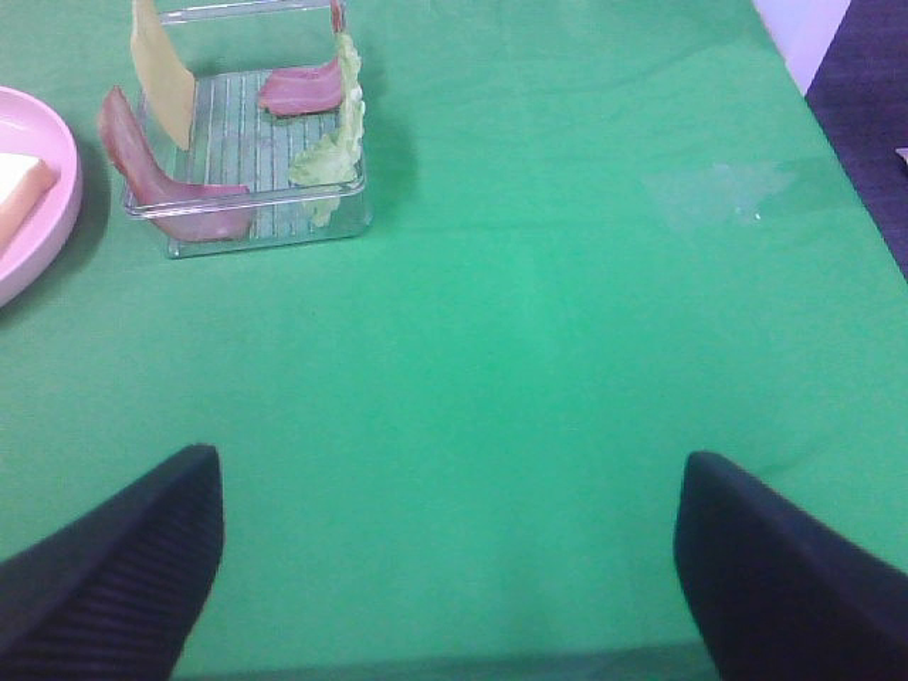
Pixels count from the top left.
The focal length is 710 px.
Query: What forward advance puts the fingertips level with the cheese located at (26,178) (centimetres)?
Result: ~33.0 centimetres
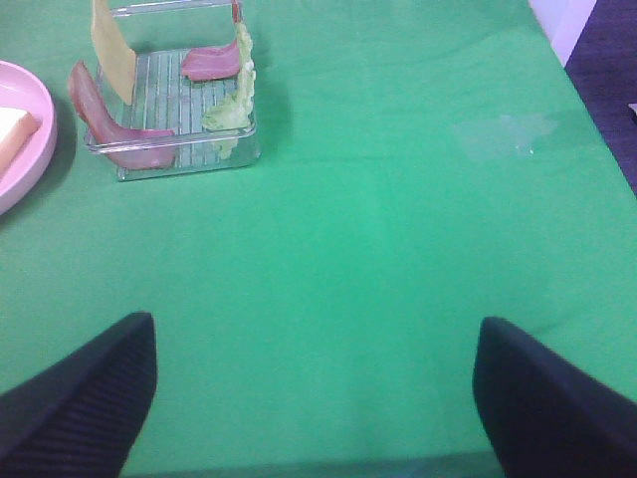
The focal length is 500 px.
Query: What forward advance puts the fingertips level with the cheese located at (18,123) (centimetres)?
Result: ~33.0 centimetres
